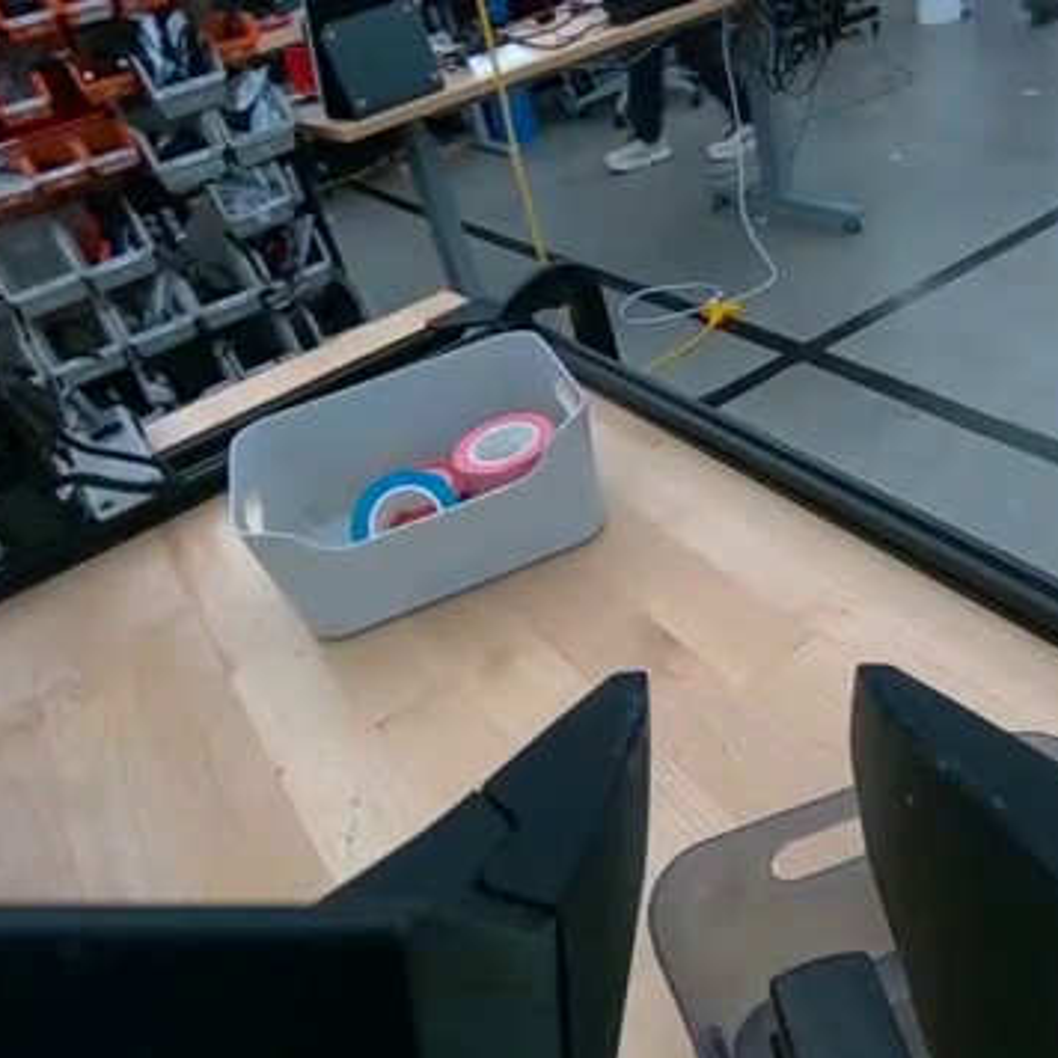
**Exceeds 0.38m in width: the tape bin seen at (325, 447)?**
no

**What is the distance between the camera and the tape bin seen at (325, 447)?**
59.5cm

